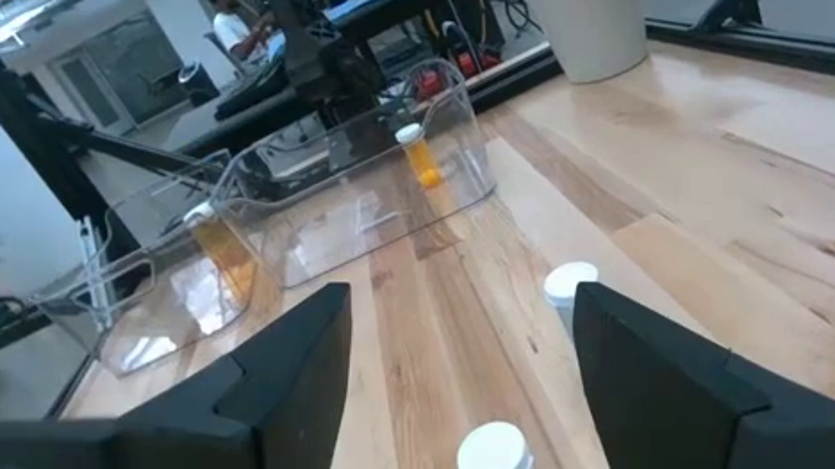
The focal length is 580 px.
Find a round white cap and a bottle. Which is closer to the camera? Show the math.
Round white cap: pixel (559, 291), depth ≈ 28.4 cm
Bottle: pixel (495, 455), depth ≈ 21.9 cm
Compare the depths: 21.9 < 28.4
Answer: bottle
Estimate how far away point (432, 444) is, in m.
0.326
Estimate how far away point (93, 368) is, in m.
0.614
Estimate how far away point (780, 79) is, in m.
0.506
